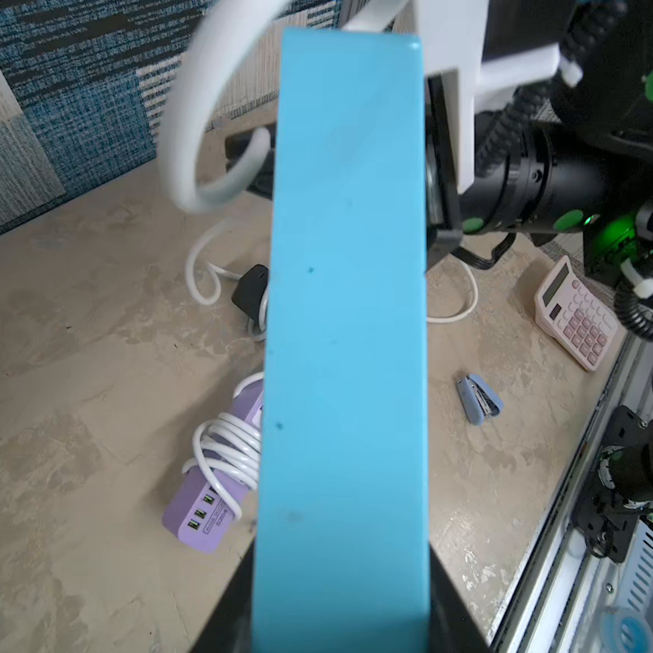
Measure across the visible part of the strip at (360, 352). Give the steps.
True size ≈ 3.0 cm
Edges: (265, 352), (426, 352)
Apparent size = 426 − 265 = 161 px
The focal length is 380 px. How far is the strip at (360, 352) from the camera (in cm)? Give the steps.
Distance from the camera = focal length × true size ÷ apparent size = 380 × 3.0 ÷ 161 = 7.1 cm
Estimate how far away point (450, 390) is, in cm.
50.4
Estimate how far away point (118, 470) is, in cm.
38.4
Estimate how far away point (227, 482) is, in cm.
34.5
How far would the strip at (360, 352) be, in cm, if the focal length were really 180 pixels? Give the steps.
Distance from the camera = focal length × true size ÷ apparent size = 180 × 3.0 ÷ 161 = 3.4 cm
